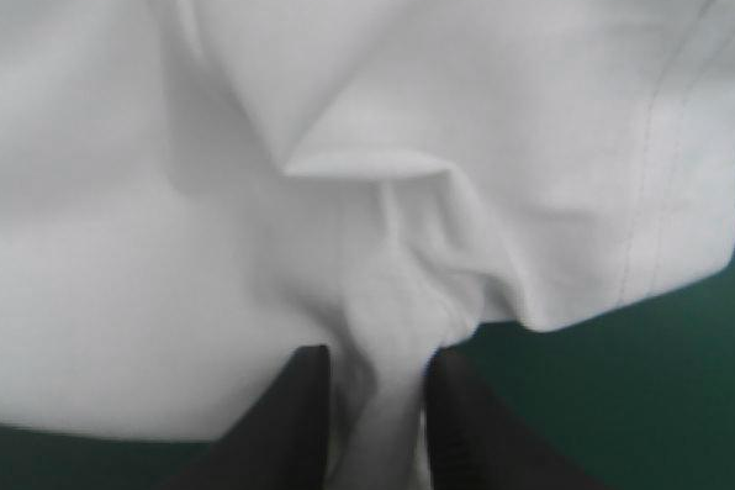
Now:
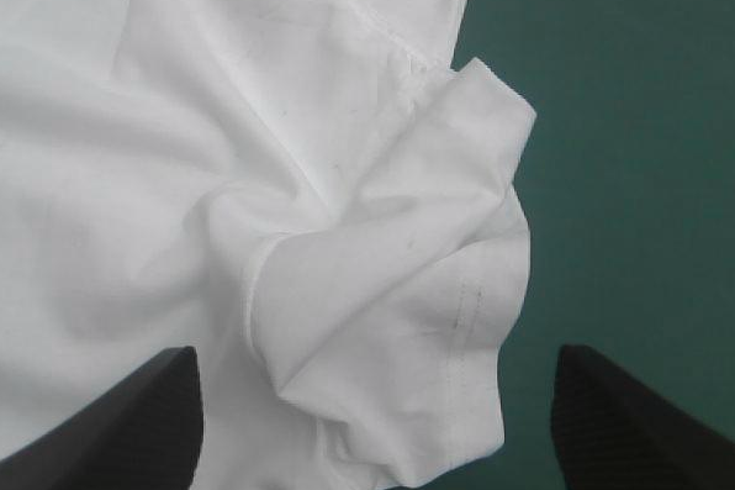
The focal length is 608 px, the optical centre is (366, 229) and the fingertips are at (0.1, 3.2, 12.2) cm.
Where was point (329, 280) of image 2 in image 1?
out of view
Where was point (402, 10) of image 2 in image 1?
out of view
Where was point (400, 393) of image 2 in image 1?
[541, 170]
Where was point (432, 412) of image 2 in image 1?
[601, 211]
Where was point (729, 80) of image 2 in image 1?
out of view
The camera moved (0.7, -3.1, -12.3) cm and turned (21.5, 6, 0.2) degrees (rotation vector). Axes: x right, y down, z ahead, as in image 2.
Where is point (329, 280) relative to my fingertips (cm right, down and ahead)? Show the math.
In image 1: out of view, so can't triangulate
Estimated depth: about 20.9 cm
Right of the camera = (x - centre x) * depth / focal length = (329 - 366) * 20.9 / 608 = -1.3 cm
Down from the camera = (y - centre y) * depth / focal length = (280 - 229) * 20.9 / 608 = 1.8 cm
Offset = (right, down, depth) - fingertips = (-1.3, 1.8, 20.9) - (0.1, 3.2, 12.2) = (-1.4, -1.4, 8.7) cm
Would closing now pinch that exact spot? no
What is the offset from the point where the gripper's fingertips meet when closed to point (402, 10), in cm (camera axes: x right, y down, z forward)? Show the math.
In image 1: out of view, so can't triangulate
Estimated depth: about 27.1 cm
Right of the camera = (x - centre x) * depth / focal length = (402 - 366) * 27.1 / 608 = 1.6 cm
Down from the camera = (y - centre y) * depth / focal length = (10 - 229) * 27.1 / 608 = -9.8 cm
Offset = (right, down, depth) - fingertips = (1.6, -9.8, 27.1) - (0.1, 3.2, 12.2) = (1.5, -13.0, 14.9) cm
Would closing now pinch that exact spot? no
